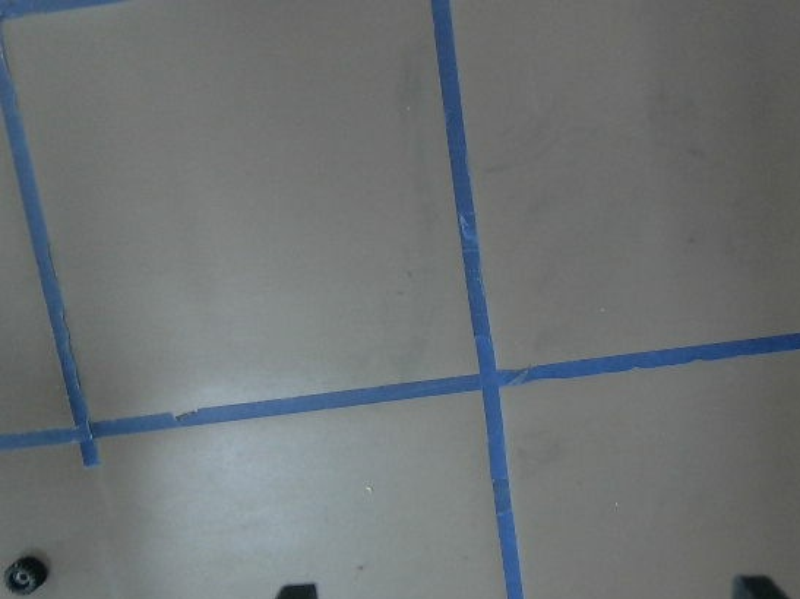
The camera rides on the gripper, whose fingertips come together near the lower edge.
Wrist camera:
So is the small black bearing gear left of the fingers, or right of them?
left
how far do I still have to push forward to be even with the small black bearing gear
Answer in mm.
245mm
